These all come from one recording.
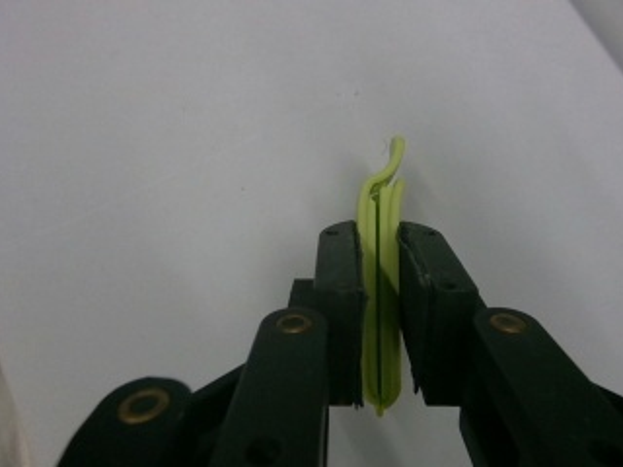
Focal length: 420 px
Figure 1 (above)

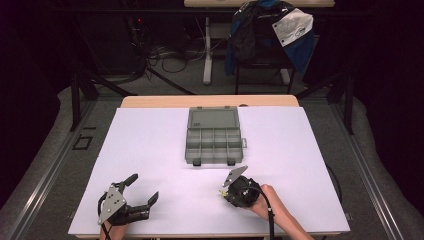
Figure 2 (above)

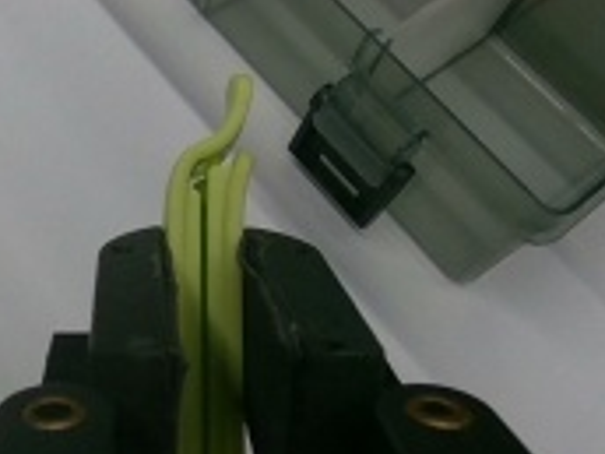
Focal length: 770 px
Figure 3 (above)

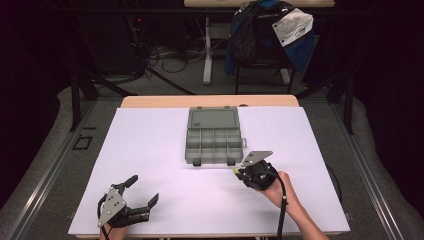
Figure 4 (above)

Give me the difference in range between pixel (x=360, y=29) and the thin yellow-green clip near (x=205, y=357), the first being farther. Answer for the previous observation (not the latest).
74 millimeters
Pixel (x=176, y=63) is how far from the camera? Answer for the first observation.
139 millimeters
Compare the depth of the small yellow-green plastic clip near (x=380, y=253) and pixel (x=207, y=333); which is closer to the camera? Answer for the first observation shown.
The small yellow-green plastic clip near (x=380, y=253)
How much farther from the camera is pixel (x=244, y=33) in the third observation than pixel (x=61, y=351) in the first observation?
70 millimeters
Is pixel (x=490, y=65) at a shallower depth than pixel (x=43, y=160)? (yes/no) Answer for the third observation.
No
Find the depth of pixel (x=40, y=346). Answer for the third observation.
155 millimeters
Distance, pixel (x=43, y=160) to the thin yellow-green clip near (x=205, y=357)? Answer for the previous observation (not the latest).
106 millimeters
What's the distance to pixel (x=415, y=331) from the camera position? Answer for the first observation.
76 millimeters
